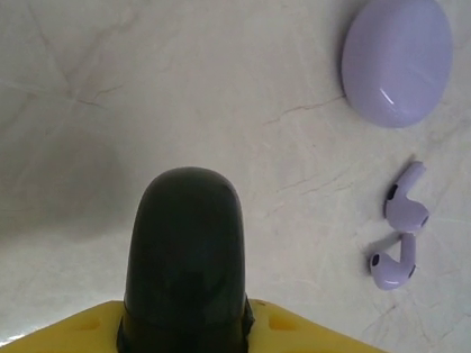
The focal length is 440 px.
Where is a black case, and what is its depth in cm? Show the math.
Location: (184, 262)
Endpoints: (126, 289), (247, 303)
Apparent size = √((247 - 126)² + (303 - 289)²) = 122 px
True size ≈ 1.9 cm
Depth = focal length × true size / apparent size = 440 × 1.9 / 122 = 6.9 cm
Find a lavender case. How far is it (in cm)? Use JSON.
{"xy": [397, 59], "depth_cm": 14.7}
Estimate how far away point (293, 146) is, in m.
0.157
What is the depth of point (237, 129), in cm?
14.1
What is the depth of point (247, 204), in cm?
15.0
